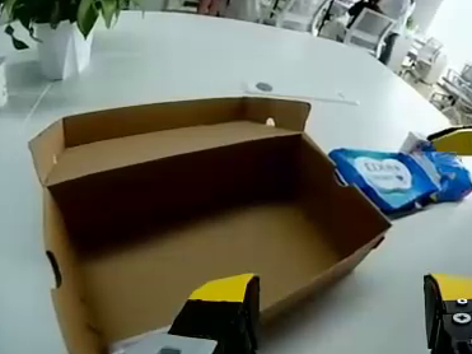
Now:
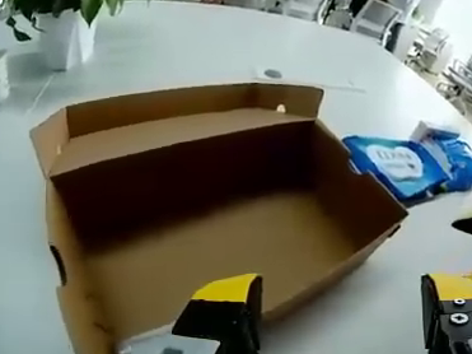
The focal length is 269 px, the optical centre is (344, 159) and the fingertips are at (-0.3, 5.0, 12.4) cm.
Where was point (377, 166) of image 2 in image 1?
[364, 178]
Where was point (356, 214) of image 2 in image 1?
[340, 226]
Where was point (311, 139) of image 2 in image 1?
[297, 152]
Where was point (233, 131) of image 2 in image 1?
[224, 144]
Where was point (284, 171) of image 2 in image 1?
[271, 183]
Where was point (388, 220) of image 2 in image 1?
[372, 232]
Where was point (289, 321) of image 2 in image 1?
[278, 327]
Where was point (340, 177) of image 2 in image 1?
[325, 189]
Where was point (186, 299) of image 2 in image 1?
[183, 300]
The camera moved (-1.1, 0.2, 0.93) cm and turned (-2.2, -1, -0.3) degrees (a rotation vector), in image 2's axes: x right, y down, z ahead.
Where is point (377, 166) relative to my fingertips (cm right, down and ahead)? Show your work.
Same point in image 1: (364, 178)
Lens distortion: small
Corrected for the turn = (364, 178) rotated by (2.2, 1, 0.3) degrees = (369, 168)
Disparity in x = 369 − 377 = -8 px, too small to triangulate
Estimated depth ≈ 37.0 cm
Right of the camera = (x − centre x) × depth / focal length = (377 − 344) × 37.0 / 269 = 4.5 cm
Down from the camera = (y − centre y) × depth / focal length = (166 − 159) × 37.0 / 269 = 1.0 cm
Offset = (right, down, depth) − fingertips = (4.5, 1.0, 37.0) − (-0.3, 5.0, 12.4) = (4.8, -4.0, 24.6) cm
Would the fingertips close on that exact spot? no
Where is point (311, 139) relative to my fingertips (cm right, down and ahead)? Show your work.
Same point in image 1: (297, 152)
Lens distortion: small
Corrected for the turn = (297, 152) rotated by (2.2, 1, 0.3) degrees = (302, 141)
Disparity in x = 302 − 311 = -9 px, too small to triangulate
Estimated depth ≈ 31.6 cm
Right of the camera = (x − centre x) × depth / focal length = (311 − 344) × 31.6 / 269 = -3.9 cm
Down from the camera = (y − centre y) × depth / focal length = (139 − 159) × 31.6 / 269 = -2.3 cm
Offset = (right, down, depth) − fingertips = (-3.9, -2.3, 31.6) − (-0.3, 5.0, 12.4) = (-3.6, -7.3, 19.2) cm
Would the fingertips close on that exact spot? no
